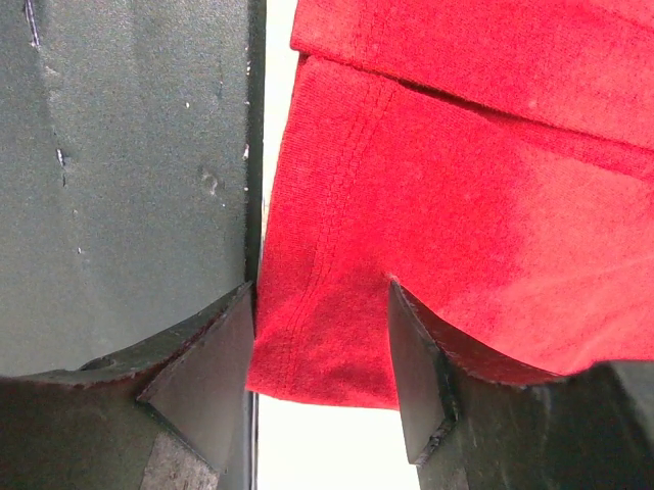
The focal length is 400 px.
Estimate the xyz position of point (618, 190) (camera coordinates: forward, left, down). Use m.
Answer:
(0.138, -0.098, -0.018)

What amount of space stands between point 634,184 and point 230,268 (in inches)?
5.80

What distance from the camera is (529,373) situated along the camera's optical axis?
0.226 feet

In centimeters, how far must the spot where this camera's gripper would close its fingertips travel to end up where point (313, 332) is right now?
2.2

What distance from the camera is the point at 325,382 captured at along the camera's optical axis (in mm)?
175

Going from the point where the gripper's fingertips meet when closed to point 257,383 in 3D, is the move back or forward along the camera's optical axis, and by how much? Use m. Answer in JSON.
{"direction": "forward", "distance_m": 0.024}

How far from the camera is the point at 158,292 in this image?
0.16 metres

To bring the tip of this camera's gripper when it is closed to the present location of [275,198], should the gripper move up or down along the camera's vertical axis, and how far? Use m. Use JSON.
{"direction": "up", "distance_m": 0.033}

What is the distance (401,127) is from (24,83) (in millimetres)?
117

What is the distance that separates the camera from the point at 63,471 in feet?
0.17

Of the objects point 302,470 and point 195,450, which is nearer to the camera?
point 195,450

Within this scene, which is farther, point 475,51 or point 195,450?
point 475,51

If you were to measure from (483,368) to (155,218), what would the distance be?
120mm

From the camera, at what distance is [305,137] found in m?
0.13

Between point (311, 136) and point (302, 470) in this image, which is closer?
point (311, 136)

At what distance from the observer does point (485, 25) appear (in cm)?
11.5

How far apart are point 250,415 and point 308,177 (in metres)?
0.12

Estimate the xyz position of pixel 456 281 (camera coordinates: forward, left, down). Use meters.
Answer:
(0.151, -0.046, 0.014)

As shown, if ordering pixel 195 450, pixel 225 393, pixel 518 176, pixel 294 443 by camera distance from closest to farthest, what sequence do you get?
pixel 195 450 < pixel 225 393 < pixel 518 176 < pixel 294 443

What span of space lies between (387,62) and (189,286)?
0.355ft

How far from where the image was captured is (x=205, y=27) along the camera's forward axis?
4.63 inches

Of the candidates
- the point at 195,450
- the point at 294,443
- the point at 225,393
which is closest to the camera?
the point at 195,450

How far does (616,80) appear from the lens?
0.12m

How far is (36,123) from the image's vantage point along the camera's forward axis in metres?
0.13

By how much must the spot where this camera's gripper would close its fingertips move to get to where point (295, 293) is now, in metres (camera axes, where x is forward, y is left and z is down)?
(0.003, 0.010, 0.001)

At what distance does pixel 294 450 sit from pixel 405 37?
0.19 m

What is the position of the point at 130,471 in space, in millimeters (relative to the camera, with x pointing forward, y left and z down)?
(65, 33, 37)
